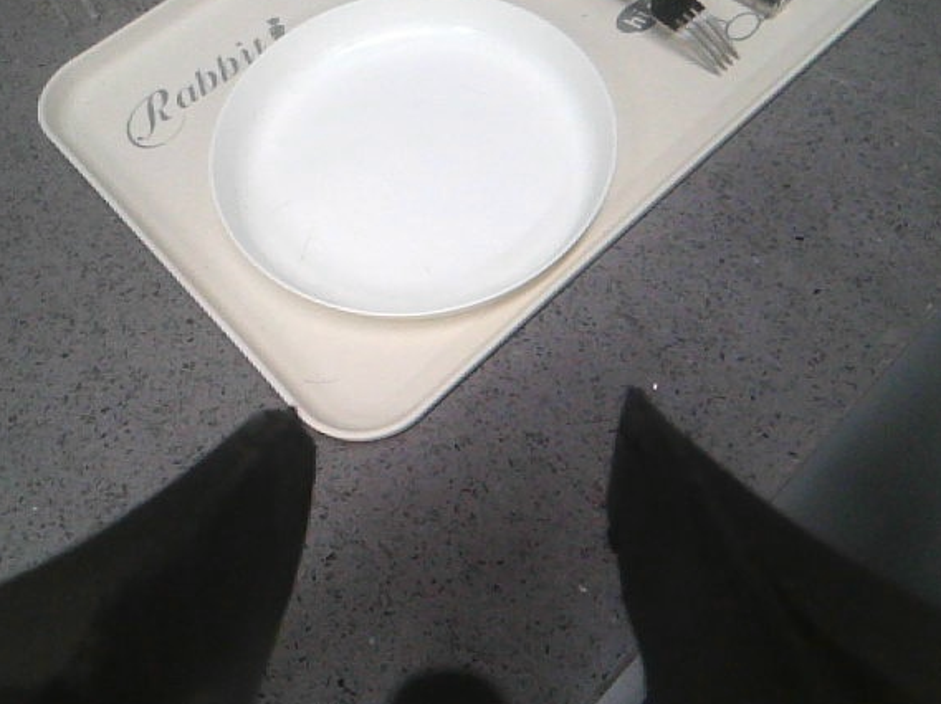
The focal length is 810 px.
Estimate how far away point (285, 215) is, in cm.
37.2
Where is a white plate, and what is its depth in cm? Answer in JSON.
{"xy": [414, 152], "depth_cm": 38.4}
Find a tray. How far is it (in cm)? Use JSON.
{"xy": [131, 111], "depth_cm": 41.2}
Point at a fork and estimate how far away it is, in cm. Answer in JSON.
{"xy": [675, 9], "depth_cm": 40.2}
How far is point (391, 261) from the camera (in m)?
0.356
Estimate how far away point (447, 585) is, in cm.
29.3
